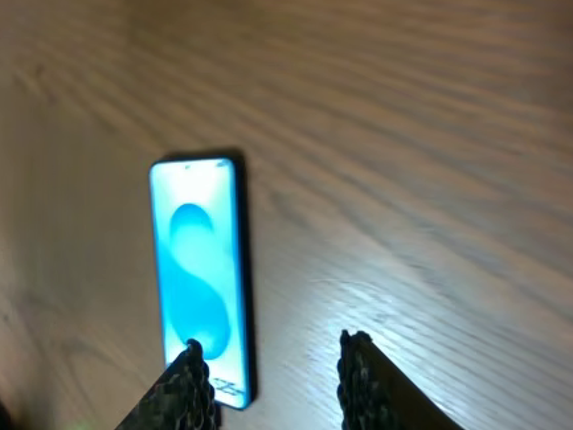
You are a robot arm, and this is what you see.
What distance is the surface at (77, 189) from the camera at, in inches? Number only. 13.6
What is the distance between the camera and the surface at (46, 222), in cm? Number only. 37.8
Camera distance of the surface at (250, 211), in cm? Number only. 25.2
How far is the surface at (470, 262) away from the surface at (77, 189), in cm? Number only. 30.0
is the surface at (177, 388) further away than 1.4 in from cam Yes.
